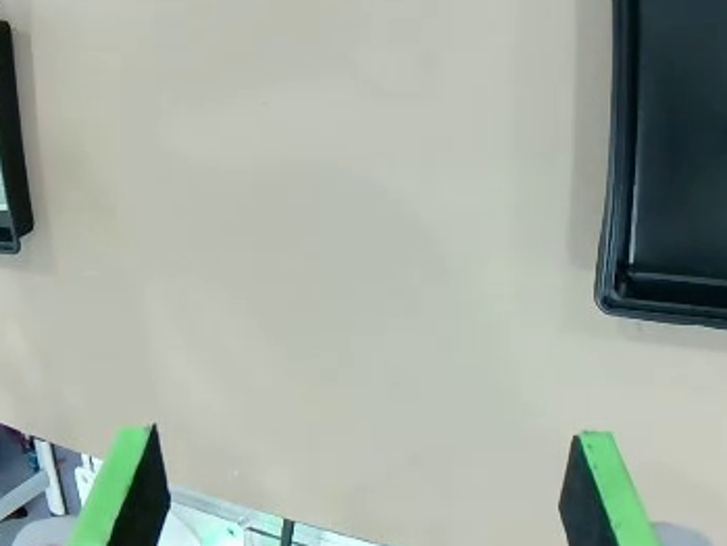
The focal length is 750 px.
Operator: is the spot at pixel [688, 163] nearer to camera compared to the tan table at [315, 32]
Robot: Yes
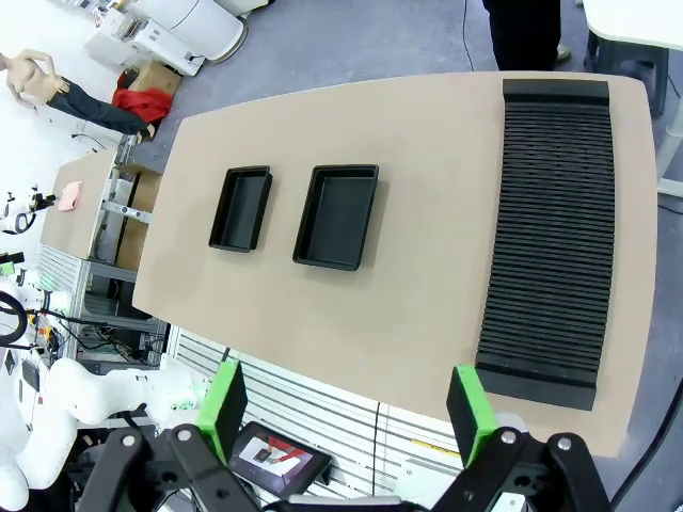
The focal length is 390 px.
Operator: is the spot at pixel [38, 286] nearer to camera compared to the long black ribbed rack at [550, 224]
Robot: No
